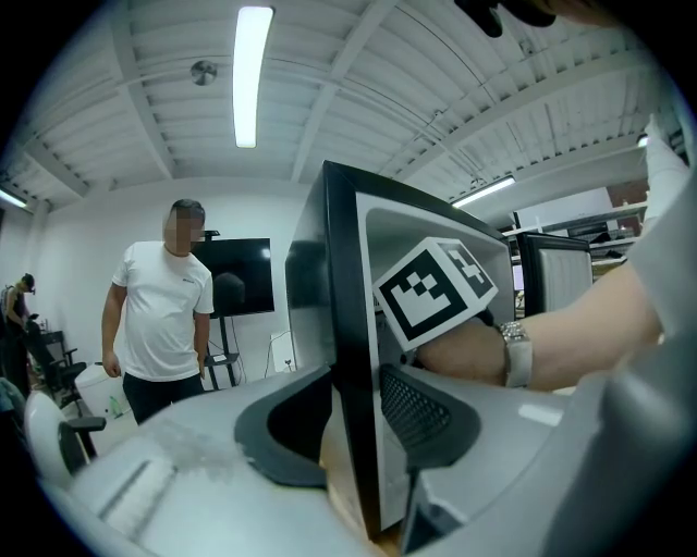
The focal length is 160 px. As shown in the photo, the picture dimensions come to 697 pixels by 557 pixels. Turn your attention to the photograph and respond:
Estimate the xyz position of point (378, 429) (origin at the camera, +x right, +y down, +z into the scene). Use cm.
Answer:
(1.8, 11.6, 10.4)

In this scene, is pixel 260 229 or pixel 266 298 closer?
pixel 266 298

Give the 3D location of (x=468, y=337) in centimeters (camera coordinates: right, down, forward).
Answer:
(9.1, 4.4, 11.3)

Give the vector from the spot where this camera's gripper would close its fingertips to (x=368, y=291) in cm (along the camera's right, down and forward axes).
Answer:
(0.1, -4.8, 0.2)

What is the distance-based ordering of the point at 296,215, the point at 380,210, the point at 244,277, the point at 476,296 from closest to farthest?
the point at 476,296
the point at 380,210
the point at 244,277
the point at 296,215

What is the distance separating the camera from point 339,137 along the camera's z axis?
5.115 ft

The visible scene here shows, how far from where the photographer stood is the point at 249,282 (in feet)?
4.499

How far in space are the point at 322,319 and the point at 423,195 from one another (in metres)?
0.140

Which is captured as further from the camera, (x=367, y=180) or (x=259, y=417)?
(x=367, y=180)

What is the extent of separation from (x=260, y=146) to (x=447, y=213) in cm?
235.1

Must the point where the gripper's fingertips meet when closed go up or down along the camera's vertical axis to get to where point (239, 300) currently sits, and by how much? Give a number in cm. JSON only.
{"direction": "down", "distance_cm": 11.1}

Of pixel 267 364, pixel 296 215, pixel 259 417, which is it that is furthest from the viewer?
pixel 296 215

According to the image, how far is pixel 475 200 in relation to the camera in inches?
107.99

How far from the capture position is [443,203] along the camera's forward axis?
154 millimetres

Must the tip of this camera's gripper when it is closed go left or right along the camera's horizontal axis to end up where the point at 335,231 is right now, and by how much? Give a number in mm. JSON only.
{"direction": "left", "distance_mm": 21}

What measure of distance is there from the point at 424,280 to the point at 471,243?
0.180 meters

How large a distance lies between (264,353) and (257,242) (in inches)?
49.00

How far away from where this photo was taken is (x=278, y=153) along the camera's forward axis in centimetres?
162.9

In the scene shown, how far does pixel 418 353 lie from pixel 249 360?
210.9 centimetres

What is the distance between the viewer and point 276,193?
6.439 feet

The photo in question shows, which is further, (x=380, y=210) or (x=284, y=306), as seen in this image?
(x=284, y=306)

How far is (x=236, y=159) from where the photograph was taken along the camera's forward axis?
152.8 cm

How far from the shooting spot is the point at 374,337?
112 millimetres

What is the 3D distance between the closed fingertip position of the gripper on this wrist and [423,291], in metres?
0.062

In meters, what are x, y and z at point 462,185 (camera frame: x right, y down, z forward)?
(1.966, -1.794, 2.447)

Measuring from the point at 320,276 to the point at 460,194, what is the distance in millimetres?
3821

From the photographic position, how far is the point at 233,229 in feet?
5.534
